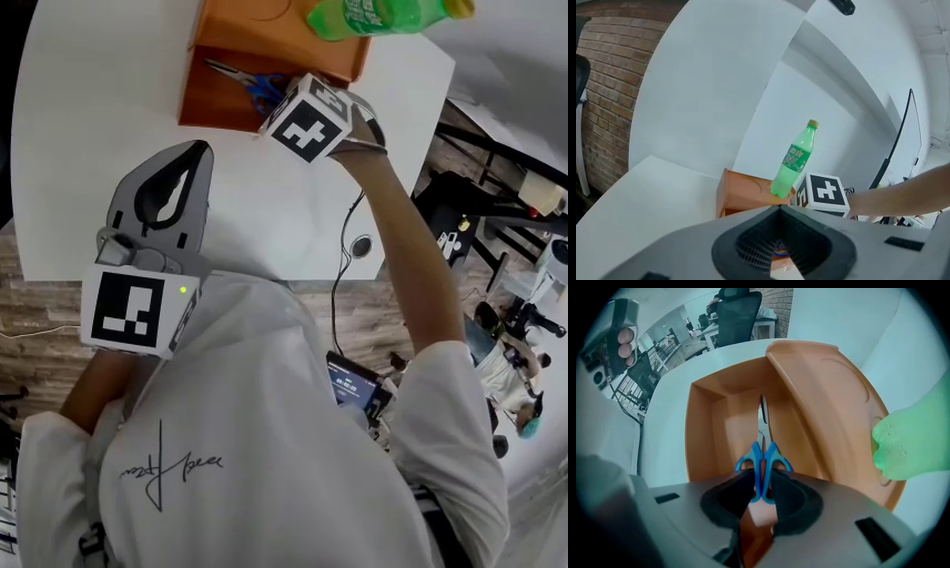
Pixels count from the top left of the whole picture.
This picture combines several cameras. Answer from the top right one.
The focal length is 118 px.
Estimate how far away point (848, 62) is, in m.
0.472
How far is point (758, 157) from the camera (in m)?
0.640
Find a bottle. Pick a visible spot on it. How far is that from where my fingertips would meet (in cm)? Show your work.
Where the fingertips would meet: pixel (785, 203), depth ≈ 11.0 cm
Bottle: pixel (795, 162), depth ≈ 30.5 cm
Ahead = object depth - fingertip depth = 30.5 - 11.0 = 19.5 cm
Right of the fingertips ≈ 3.8 cm
Down from the fingertips ≈ -1.9 cm
Total distance = √(ahead² + right² + down²) = √(19.5² + 3.8² + (-1.9)²) = 20.0 cm
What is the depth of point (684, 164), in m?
0.346
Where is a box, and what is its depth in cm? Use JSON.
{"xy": [741, 197], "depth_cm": 26.2}
